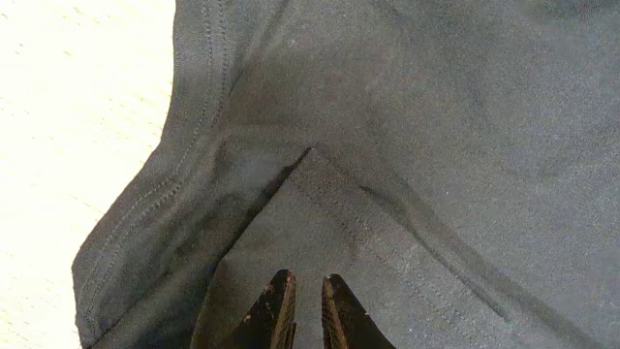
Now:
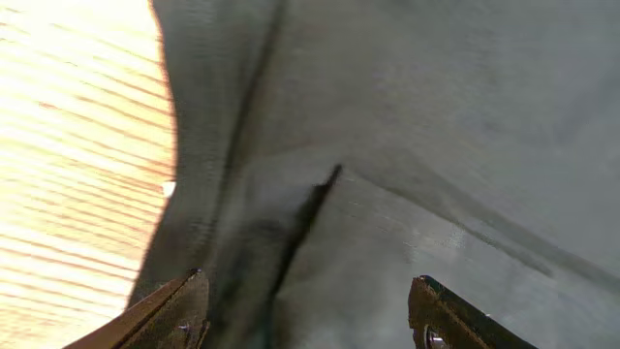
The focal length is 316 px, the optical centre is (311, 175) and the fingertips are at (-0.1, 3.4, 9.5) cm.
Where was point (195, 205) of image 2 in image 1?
[172, 162]
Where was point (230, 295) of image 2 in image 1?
[182, 248]
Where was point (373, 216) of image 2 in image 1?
[329, 202]
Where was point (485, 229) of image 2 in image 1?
[445, 250]
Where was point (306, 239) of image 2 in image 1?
[262, 211]
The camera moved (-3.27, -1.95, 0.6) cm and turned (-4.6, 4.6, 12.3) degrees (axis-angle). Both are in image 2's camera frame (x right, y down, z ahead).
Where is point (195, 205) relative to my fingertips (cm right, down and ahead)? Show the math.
Same point in image 1: (172, 162)
Lens distortion: small
Corrected for the turn = (172, 162) rotated by (4.6, -4.6, -12.3) degrees = (138, 170)
Disparity in x = 138 - 195 = -57 px
Pixels from centre = 138 - 311 = -173 px
Depth = (focal length × move right - pixels from centre × move ahead) / disparity = (316 × (-3.27) - (-173) × 0.6) / (-57) = (-1033.32 - (-103.8)) / (-57) = -929.52 / (-57) = 16.3 cm
Right of the camera = (x - centre x) × depth / focal length = (195 - 311) × 16.3 / 316 = -6.0 cm
Down from the camera = (y - centre y) × depth / focal length = (205 - 175) × 16.3 / 316 = 1.5 cm
Offset = (right, down, depth) - fingertips = (-6.0, 1.5, 16.3) - (-0.1, 3.4, 9.5) = (-5.9, -1.9, 6.8) cm
If I closed now, would that point be between the fingertips? no
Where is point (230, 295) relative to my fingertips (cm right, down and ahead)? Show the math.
Same point in image 1: (182, 248)
Lens distortion: small
Corrected for the turn = (182, 248) rotated by (4.6, -4.6, -12.3) degrees = (171, 253)
Disparity in x = 171 - 230 = -59 px
Pixels from centre = 171 - 311 = -140 px
Depth = (focal length × move right - pixels from centre × move ahead) / disparity = (316 × (-3.27) - (-140) × 0.6) / (-59) = (-1033.32 - (-84)) / (-59) = -949.32 / (-59) = 16.1 cm
Right of the camera = (x - centre x) × depth / focal length = (230 - 311) × 16.1 / 316 = -4.1 cm
Down from the camera = (y - centre y) × depth / focal length = (295 - 175) × 16.1 / 316 = 6.1 cm
Offset = (right, down, depth) - fingertips = (-4.1, 6.1, 16.1) - (-0.1, 3.4, 9.5) = (-4.0, 2.7, 6.6) cm
If I closed now, would that point be between the fingertips? no
